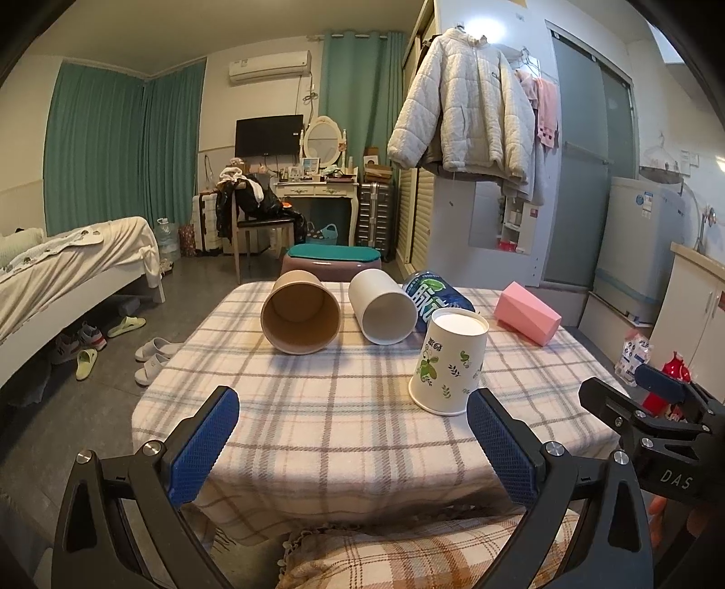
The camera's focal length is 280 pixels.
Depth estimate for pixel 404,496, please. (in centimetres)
The camera is 17.7 centimetres from pixel 404,496.
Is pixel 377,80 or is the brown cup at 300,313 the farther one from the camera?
That's pixel 377,80.
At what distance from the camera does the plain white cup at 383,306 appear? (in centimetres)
About 32.2 centimetres from the camera.
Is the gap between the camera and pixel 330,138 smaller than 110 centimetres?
No
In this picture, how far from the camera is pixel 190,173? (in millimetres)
2590 millimetres.
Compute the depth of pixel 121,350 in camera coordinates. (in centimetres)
Its depth is about 104.6 centimetres.
